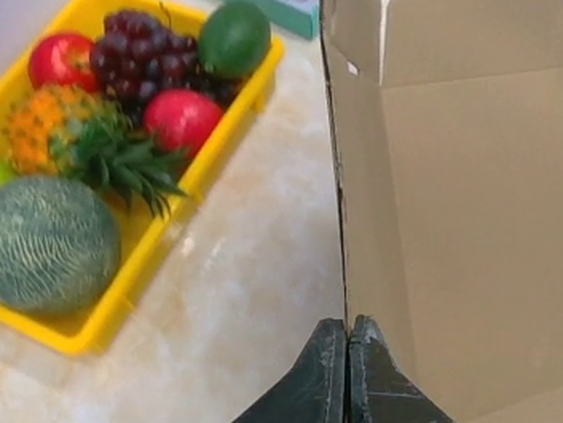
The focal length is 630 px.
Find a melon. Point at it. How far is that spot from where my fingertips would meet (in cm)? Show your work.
Where the fingertips would meet: pixel (350, 335), depth ≈ 14.9 cm
Melon: pixel (45, 238), depth ≈ 48.2 cm
Forward = object depth − fingertip depth = 48.2 − 14.9 = 33.3 cm
Right of the fingertips ≈ -23.5 cm
Down from the fingertips ≈ -3.2 cm
Total distance = √(forward² + right² + down²) = √(33.3² + (-23.5)² + (-3.2)²) = 40.9 cm
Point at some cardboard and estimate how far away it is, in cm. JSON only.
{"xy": [492, 154], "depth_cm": 43.3}
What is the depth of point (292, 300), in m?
0.578
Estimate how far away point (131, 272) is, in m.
0.526
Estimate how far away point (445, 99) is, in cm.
41.9
